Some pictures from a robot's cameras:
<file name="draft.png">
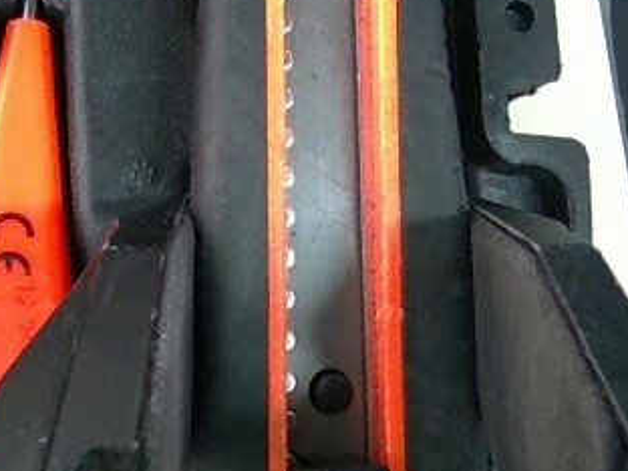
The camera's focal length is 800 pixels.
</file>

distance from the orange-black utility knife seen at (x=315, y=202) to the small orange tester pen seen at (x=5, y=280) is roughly 1.6 inches
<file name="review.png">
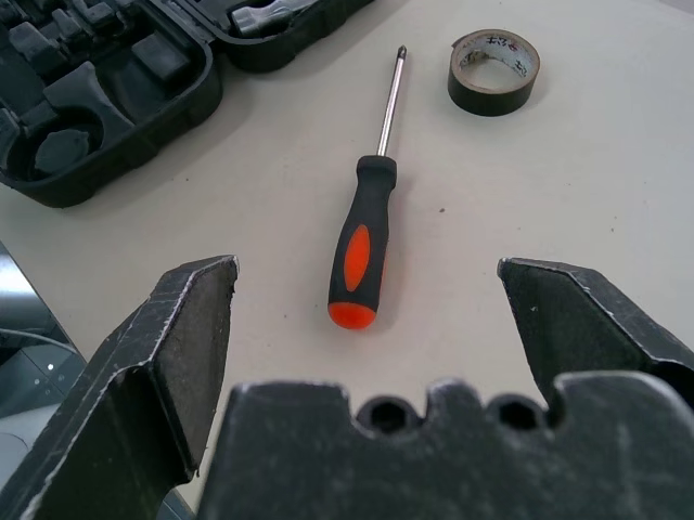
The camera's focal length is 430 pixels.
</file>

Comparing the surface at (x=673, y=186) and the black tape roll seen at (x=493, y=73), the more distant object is the black tape roll seen at (x=493, y=73).
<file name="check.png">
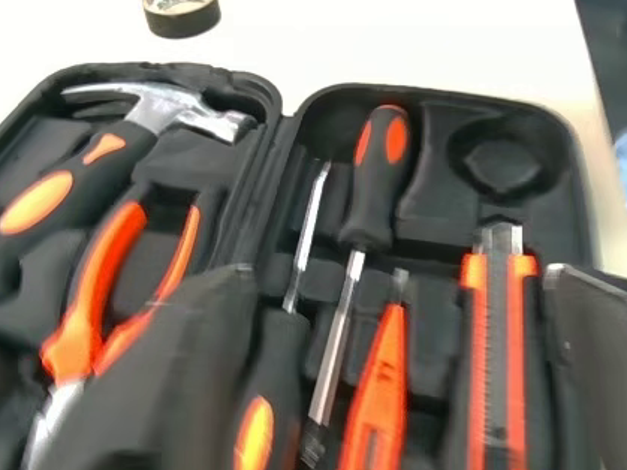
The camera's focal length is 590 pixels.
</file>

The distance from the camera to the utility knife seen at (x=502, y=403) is 8.0 inches.
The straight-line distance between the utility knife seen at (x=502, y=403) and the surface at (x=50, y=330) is 6.9 inches.
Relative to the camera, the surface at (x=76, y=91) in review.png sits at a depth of 10.2 inches.
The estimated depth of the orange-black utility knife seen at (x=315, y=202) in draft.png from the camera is 4.3 inches.
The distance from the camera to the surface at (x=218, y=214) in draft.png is 4.0 inches.
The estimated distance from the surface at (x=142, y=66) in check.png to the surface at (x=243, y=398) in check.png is 8.0 inches.
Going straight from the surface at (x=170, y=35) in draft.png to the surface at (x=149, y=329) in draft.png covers 1.8 inches.
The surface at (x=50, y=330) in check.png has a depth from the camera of 9.4 inches.
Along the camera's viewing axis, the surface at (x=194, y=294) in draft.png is 4.0 inches out.
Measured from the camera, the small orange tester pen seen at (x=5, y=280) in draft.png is 3.7 inches away.
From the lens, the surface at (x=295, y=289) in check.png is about 9.6 inches away.
